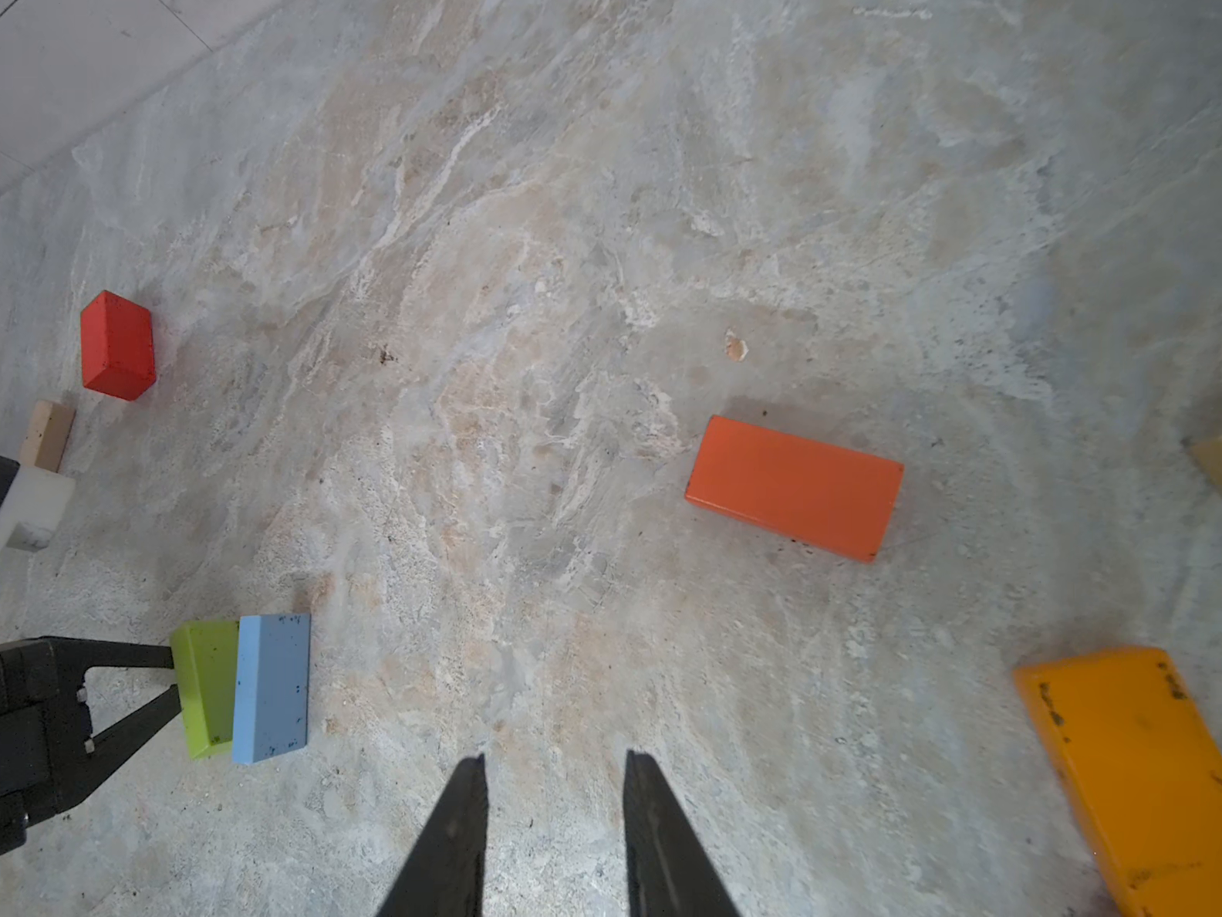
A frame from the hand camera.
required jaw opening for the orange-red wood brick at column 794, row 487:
3.0 centimetres
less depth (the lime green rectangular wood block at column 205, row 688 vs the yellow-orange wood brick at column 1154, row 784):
the yellow-orange wood brick
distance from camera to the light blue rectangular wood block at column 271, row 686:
24.1 centimetres
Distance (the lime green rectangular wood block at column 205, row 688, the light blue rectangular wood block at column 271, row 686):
3.8 centimetres
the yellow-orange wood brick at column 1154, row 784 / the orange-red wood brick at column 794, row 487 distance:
10.3 centimetres
